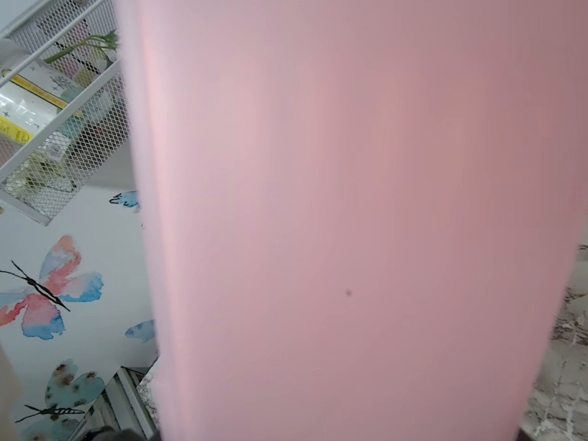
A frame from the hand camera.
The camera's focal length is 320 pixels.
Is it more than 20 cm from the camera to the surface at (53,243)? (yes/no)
Yes.
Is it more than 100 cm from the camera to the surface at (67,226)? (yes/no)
No.
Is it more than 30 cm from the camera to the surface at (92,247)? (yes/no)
Yes.
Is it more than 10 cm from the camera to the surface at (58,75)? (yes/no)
Yes.
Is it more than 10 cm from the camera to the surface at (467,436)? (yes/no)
No.
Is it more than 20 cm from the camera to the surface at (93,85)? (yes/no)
Yes.
